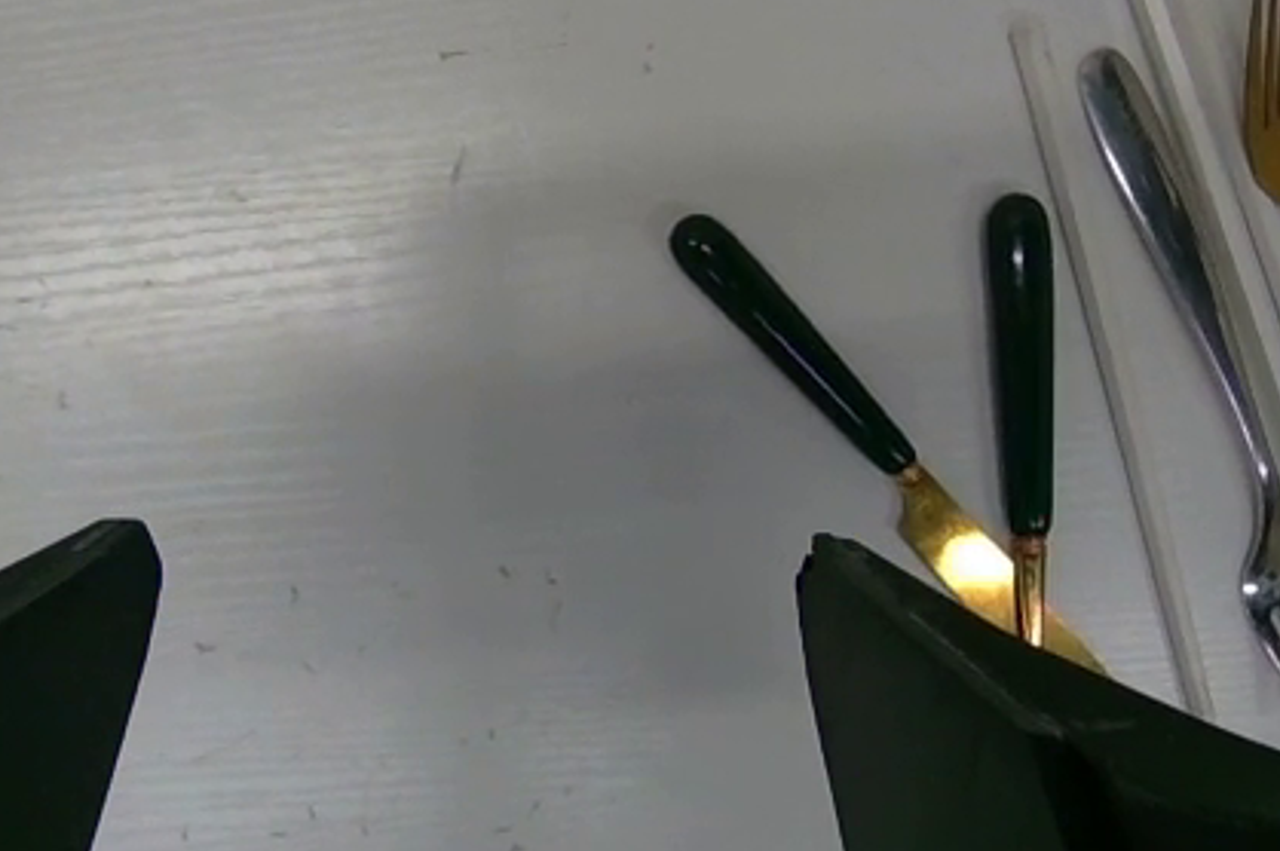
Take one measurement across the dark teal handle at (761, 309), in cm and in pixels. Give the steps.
Real size ≈ 8.2 cm
Edge pixels: (680, 222), (908, 466)
Size in the image = √((908 - 680)² + (466 - 222)²) = 334 px
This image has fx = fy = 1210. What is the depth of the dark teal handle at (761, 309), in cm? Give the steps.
Depth = focal length × real size / size in the image = 1210 × 8.2 / 334 = 29.7 cm
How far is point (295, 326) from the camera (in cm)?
28.7
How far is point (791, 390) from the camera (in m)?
0.296
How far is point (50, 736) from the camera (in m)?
0.120
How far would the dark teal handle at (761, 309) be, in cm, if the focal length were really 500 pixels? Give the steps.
Depth = focal length × real size / size in the image = 500 × 8.2 / 334 = 12.3 cm
